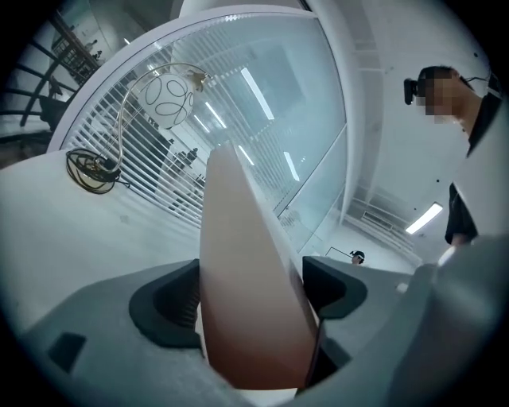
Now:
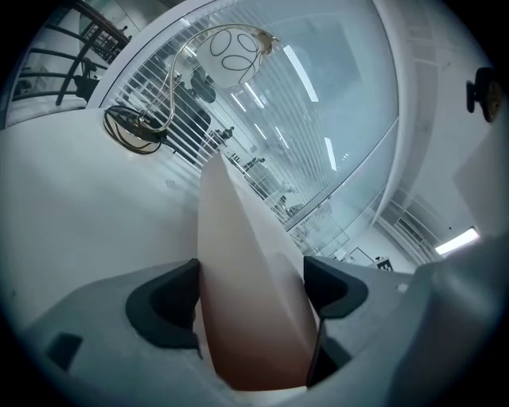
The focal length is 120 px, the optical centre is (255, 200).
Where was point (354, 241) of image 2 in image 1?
[326, 241]
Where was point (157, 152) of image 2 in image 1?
[112, 190]
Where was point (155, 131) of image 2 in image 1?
[109, 172]
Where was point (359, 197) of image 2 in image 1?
[319, 202]
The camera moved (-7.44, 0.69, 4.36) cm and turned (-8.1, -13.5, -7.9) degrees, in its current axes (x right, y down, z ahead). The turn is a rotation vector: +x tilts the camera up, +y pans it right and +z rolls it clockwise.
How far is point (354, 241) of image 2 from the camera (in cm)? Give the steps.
Match in image 1: (326, 241)
Lens distortion: too large to triangulate
Depth by eye ~ 262.1 cm
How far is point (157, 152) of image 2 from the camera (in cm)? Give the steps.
Match in image 1: (112, 190)
Lens distortion: too large to triangulate
Depth by eye ~ 23.7 cm
